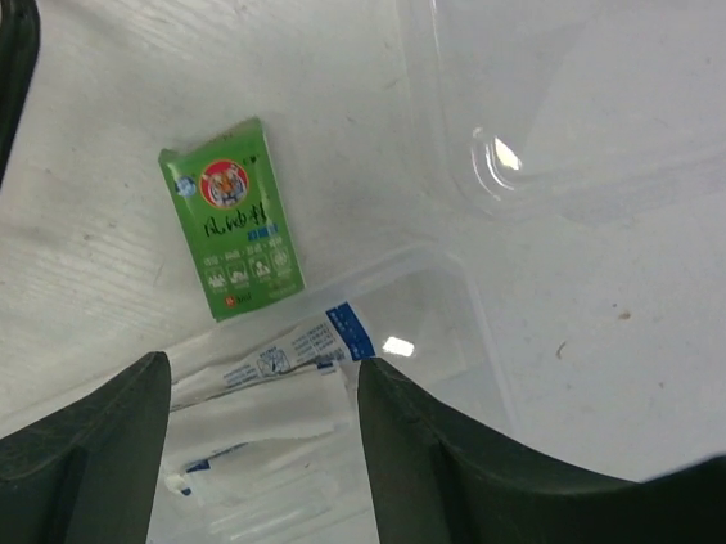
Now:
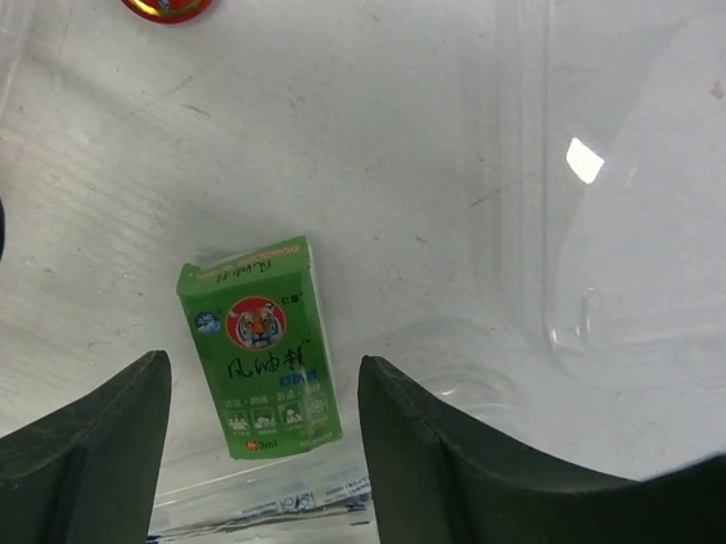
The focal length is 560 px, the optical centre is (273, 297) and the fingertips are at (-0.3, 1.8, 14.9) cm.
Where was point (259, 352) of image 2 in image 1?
[229, 210]
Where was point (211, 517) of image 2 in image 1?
[200, 385]
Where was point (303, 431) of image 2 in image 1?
[272, 282]
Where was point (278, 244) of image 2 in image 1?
[237, 124]
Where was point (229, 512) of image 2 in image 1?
[215, 376]
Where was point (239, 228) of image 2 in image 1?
[205, 119]
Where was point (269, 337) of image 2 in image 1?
[236, 195]
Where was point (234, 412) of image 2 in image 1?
[212, 269]
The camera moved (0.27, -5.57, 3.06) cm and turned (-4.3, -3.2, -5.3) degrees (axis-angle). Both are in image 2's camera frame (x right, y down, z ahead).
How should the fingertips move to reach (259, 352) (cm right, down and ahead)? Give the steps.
Same point in image 1: (229, 210)
Lens distortion: small
Without the rotation = (229, 210) rotated by (4.3, 3.2, 5.3) degrees = (270, 164)
Shift in y = 164 - 352 = -188 px
Pixels from centre = 164 - 297 = -133 px
Depth = (focal length · move down - pixels from centre · move ahead) / shift = (560 · (-5.57) - (-133) · 3.06) / (-188) = (-3119.2 - (-406.98)) / (-188) = -2712.22 / (-188) = 14.4 cm
Right of the camera = (x - centre x) · depth / focal length = (259 - 273) · 14.4 / 560 = -0.4 cm
Down from the camera = (y - centre y) · depth / focal length = (352 - 297) · 14.4 / 560 = 1.4 cm
From the fingertips = (right, down, depth) - fingertips = (-0.4, 1.4, 14.4) - (-0.3, 1.8, 14.9) = (-0.1, -0.4, -0.5) cm
Would the fingertips close on that exact spot? yes
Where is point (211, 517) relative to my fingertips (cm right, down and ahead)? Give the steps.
Same point in image 1: (200, 385)
Lens distortion: small
Without the rotation = (200, 385) rotated by (4.3, 3.2, 5.3) degrees = (226, 336)
Shift in y = 336 - 517 = -181 px
Pixels from centre = 336 - 297 = 39 px
Depth = (focal length · move down - pixels from centre · move ahead) / shift = (560 · (-5.57) - 39 · 3.06) / (-181) = (-3119.2 - 119.34) / (-181) = -3238.54 / (-181) = 17.9 cm
Right of the camera = (x - centre x) · depth / focal length = (211 - 273) · 17.9 / 560 = -2.0 cm
Down from the camera = (y - centre y) · depth / focal length = (517 - 297) · 17.9 / 560 = 7.0 cm
From the fingertips = (right, down, depth) - fingertips = (-2.0, 7.0, 17.9) - (-0.3, 1.8, 14.9) = (-1.7, 5.2, 3.0) cm
Would the fingertips close on that exact spot? no
